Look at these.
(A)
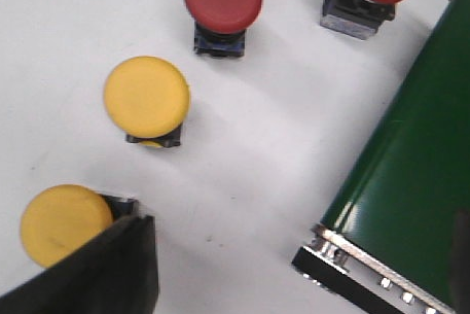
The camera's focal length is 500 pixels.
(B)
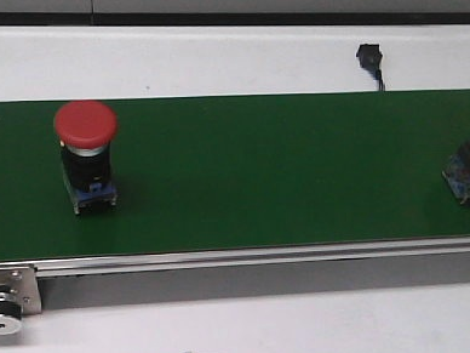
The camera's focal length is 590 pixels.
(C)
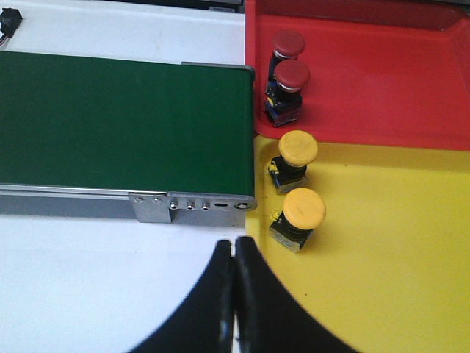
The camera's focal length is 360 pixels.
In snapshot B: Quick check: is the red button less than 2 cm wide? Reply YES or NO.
NO

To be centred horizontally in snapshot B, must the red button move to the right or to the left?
Right

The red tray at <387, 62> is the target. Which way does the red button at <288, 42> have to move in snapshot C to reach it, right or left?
Right

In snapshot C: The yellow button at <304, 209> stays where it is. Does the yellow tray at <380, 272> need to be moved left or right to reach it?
Left

